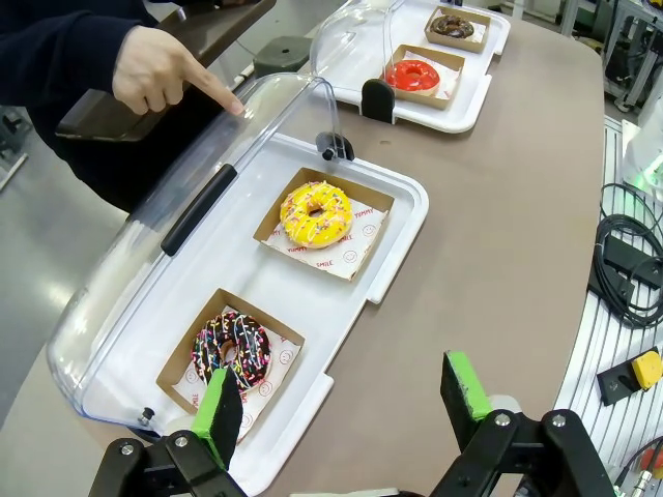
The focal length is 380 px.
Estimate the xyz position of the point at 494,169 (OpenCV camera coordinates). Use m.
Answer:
(0.248, -0.126, 0.522)

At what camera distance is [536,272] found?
0.443 meters

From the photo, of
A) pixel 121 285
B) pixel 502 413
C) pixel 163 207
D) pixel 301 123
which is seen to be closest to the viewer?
pixel 502 413

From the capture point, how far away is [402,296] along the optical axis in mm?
450

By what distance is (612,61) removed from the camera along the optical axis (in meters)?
1.620

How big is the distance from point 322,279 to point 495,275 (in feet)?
0.726

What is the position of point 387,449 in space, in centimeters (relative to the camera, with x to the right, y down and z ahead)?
(6.3, 21.6, 37.0)

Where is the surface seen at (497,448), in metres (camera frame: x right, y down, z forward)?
(0.041, 0.048, 0.077)

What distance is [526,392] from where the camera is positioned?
0.377 metres

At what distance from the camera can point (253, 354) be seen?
0.392 m

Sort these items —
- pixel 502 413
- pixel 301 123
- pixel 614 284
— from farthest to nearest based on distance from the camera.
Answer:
pixel 614 284
pixel 301 123
pixel 502 413

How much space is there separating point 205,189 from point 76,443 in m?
0.427

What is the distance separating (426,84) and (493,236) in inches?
11.28

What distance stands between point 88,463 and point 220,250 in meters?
0.368

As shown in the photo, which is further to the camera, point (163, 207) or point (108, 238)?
point (108, 238)

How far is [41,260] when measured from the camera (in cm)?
172.0

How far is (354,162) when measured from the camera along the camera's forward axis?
0.520 metres

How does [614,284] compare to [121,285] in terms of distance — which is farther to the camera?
[614,284]

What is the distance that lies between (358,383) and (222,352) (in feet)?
0.520

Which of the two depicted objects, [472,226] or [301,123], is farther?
[472,226]

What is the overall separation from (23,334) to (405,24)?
2.217 metres

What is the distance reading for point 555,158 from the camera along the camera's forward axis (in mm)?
522

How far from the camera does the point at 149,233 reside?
0.312m
